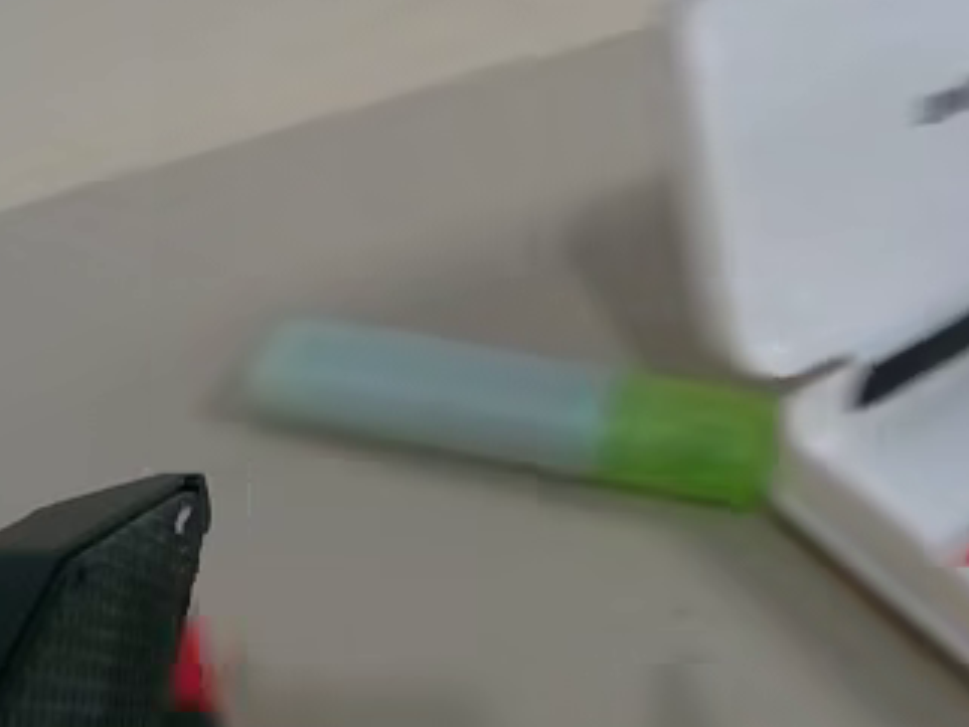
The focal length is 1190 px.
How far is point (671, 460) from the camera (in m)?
0.235
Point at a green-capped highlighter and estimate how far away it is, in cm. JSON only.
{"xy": [629, 429], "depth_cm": 23.7}
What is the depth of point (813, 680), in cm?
20.7
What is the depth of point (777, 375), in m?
0.250
